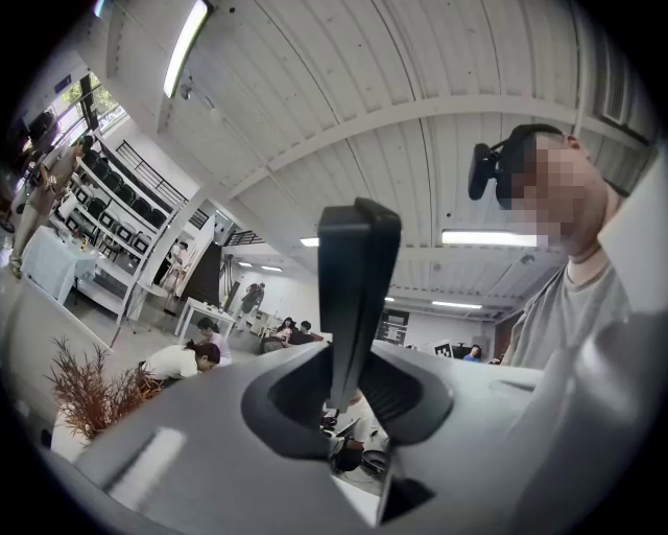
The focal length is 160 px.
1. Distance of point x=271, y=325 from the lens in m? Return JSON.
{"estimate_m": 4.17}
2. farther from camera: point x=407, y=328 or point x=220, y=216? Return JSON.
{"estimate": "point x=220, y=216"}
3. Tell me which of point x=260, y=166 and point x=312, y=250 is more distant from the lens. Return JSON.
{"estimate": "point x=312, y=250"}
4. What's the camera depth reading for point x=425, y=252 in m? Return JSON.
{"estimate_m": 2.43}
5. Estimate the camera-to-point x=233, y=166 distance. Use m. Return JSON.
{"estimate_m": 2.04}
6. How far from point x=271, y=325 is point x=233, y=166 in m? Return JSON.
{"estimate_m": 3.95}
